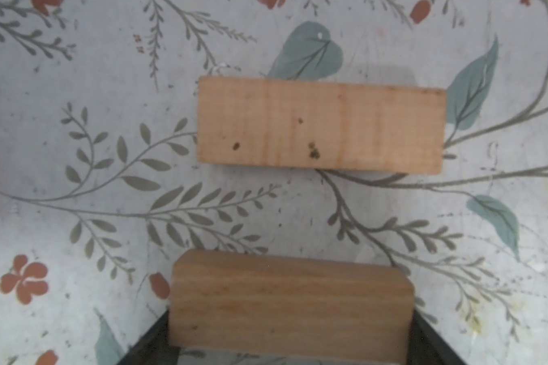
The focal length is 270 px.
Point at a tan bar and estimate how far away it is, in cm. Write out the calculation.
Location: (290, 299)
Edge pixels: (169, 297), (411, 317)
Apparent span = √((411 − 169)² + (317 − 297)²) = 243 px
True span ≈ 7.6 cm
Depth = focal length × true span ÷ apparent span = 270 × 7.6 ÷ 243 = 8.4 cm
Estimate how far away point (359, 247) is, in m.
0.10
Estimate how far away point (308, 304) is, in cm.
8.5
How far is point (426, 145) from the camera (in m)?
0.08
